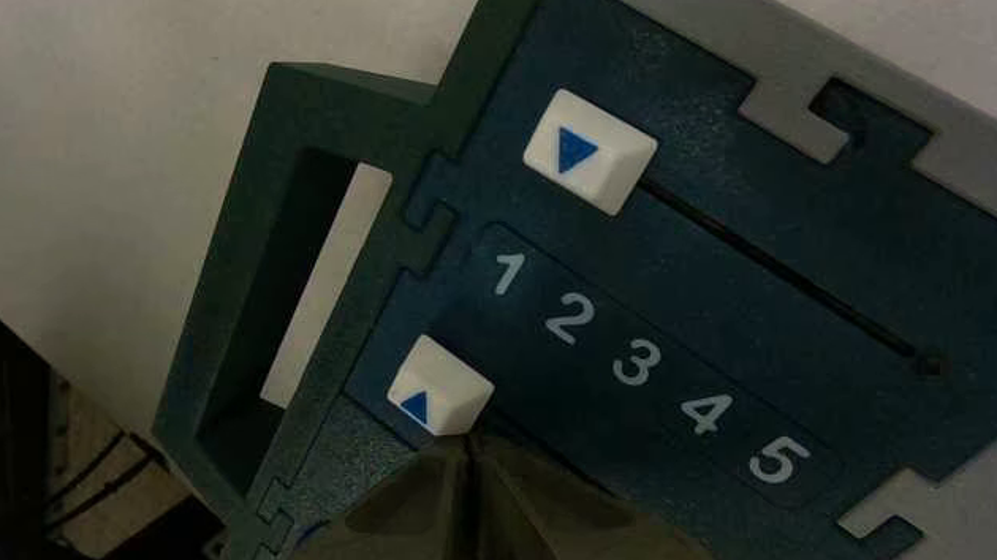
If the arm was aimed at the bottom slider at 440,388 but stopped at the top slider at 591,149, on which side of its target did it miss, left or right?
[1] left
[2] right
2
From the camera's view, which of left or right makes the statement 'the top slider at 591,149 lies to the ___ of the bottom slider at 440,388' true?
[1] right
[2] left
1
